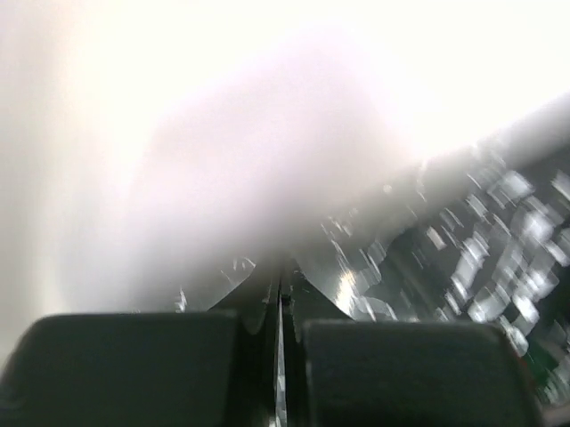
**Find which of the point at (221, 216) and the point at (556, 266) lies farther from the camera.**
point at (556, 266)

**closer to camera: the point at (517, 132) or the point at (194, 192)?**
point at (194, 192)

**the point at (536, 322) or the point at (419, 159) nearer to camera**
point at (419, 159)

